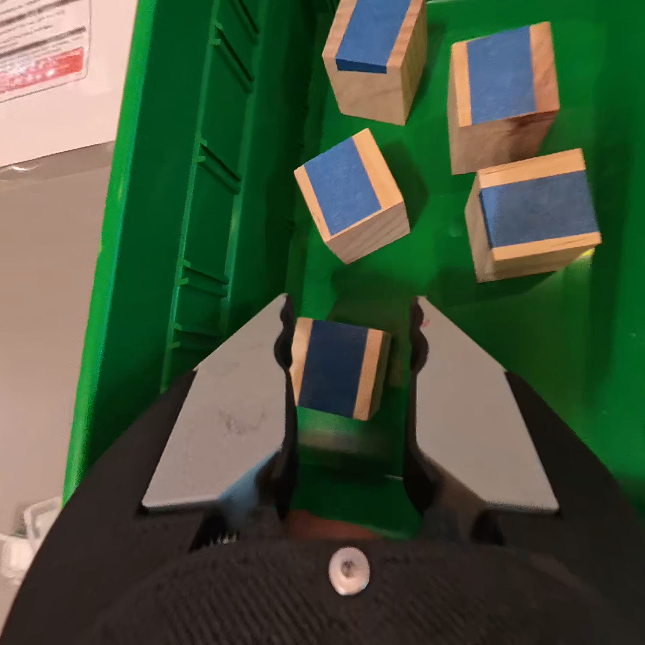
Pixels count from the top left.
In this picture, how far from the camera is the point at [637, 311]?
around 14.6 centimetres

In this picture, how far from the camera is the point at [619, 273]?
around 15.0 centimetres

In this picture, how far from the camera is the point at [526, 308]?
around 16.1 centimetres

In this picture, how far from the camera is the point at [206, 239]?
around 14.3 centimetres

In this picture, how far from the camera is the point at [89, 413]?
around 10.5 centimetres

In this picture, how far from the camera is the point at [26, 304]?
around 26.1 centimetres

